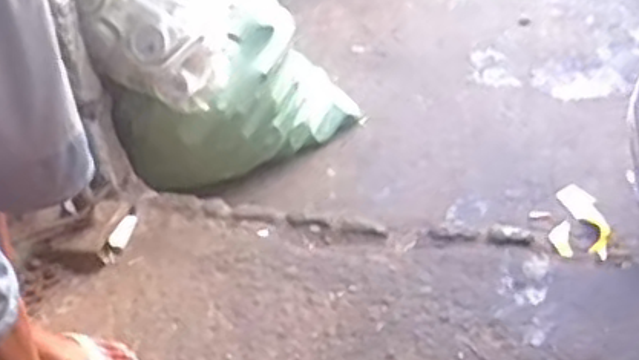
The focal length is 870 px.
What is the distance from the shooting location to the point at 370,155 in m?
2.05

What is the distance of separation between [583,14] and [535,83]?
420 mm

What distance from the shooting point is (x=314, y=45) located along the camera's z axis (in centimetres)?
249.4

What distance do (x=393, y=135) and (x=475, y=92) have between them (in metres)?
0.27

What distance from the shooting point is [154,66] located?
1588 mm

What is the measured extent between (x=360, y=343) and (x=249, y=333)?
18.0 cm

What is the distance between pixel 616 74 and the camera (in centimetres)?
224.0

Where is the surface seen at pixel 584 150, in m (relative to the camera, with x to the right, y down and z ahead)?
(0.627, -0.069, 2.010)

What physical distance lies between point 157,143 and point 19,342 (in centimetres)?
75.0

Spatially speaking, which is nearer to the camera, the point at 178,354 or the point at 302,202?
the point at 178,354

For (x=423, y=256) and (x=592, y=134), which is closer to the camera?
(x=423, y=256)

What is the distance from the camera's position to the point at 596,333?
1314mm

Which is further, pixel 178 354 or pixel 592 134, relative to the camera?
pixel 592 134

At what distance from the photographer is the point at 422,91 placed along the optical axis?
88.42 inches

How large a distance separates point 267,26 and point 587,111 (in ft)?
2.79

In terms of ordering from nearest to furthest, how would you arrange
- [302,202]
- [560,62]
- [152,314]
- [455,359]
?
1. [455,359]
2. [152,314]
3. [302,202]
4. [560,62]

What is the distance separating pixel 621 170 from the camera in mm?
1937

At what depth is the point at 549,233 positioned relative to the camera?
1.76m

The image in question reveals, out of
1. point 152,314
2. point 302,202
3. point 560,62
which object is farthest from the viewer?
point 560,62

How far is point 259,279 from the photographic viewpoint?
149.3 cm

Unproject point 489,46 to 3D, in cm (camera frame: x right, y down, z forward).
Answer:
(47.3, -37.1, 238.8)

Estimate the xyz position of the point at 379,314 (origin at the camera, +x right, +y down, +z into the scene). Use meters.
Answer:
(0.097, 0.219, 1.398)

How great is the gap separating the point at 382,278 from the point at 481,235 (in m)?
0.20
